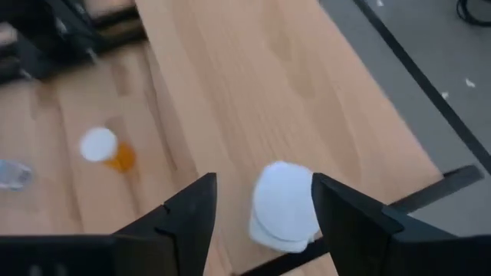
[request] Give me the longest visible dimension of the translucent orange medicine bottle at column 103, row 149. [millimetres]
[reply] 76
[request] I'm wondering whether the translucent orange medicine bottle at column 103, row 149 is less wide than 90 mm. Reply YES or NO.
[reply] YES
